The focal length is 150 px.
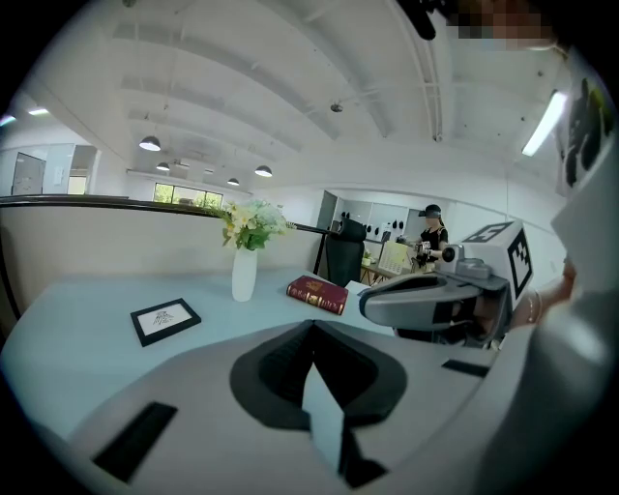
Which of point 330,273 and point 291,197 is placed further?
point 291,197

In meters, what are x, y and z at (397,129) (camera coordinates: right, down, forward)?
(1.949, -2.664, 2.401)

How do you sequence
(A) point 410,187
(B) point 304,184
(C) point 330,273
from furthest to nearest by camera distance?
(B) point 304,184
(A) point 410,187
(C) point 330,273

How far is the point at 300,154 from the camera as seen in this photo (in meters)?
4.372

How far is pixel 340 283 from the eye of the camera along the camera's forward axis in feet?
3.558

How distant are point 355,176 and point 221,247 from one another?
3572 millimetres

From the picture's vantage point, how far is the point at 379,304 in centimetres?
11.2

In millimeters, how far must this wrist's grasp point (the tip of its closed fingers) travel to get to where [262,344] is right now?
53

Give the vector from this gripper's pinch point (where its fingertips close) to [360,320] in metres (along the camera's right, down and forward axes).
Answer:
(0.173, 0.203, 0.362)

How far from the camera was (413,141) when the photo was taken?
92.01 inches

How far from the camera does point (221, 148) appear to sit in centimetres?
399.6

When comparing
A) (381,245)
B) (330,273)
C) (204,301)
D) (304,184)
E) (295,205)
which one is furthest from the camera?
(295,205)

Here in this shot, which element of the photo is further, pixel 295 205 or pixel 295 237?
pixel 295 205

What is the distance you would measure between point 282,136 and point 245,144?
1.369 m

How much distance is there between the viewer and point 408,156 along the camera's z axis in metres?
2.457

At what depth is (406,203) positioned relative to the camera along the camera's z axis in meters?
3.846

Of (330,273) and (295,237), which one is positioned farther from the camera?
(330,273)

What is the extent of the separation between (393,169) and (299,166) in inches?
114.82

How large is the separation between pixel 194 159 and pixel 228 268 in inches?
242.11

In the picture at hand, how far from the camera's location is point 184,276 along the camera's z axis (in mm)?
451

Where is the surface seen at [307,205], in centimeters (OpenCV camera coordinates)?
(-7.6, -146.2, 480.4)

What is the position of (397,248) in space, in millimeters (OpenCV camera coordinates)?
(970, 4, 1470)

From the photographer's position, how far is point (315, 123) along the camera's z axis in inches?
113.55

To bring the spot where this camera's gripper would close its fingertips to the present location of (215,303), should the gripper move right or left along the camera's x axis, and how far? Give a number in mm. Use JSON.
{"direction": "left", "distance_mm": 293}

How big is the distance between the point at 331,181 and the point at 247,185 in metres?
3.814

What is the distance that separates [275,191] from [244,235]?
5.503 metres

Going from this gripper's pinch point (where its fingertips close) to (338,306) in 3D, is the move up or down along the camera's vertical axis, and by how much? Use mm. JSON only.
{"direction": "down", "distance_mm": 149}
